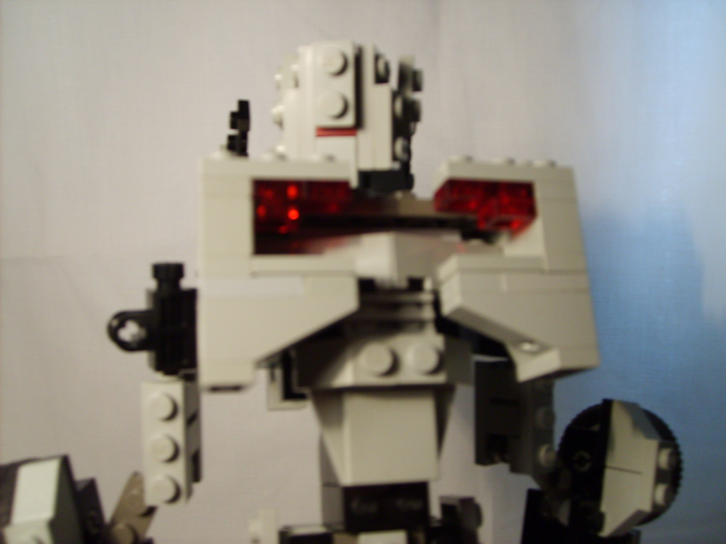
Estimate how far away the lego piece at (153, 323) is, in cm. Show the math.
Edge pixels: (165, 263), (165, 374)
True size ≈ 2.2 cm
Apparent size = 374 − 263 = 111 px
Focal length ≈ 730 px
Distance = focal length × true size ÷ apparent size = 730 × 2.2 ÷ 111 = 14.5 cm
